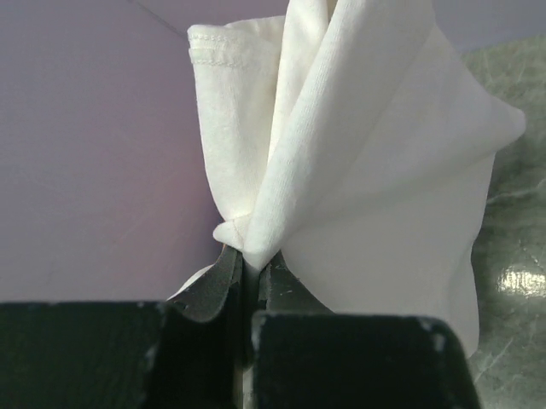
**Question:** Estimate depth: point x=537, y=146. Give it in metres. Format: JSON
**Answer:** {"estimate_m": 0.297}

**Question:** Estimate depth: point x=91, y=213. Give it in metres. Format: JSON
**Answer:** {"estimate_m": 0.354}

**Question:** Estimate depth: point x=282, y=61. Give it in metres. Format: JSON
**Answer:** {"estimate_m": 0.123}

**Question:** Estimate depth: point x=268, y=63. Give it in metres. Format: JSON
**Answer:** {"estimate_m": 0.124}

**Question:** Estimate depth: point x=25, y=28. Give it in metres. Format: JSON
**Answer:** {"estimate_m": 0.307}

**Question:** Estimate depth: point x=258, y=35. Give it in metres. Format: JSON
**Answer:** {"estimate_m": 0.124}

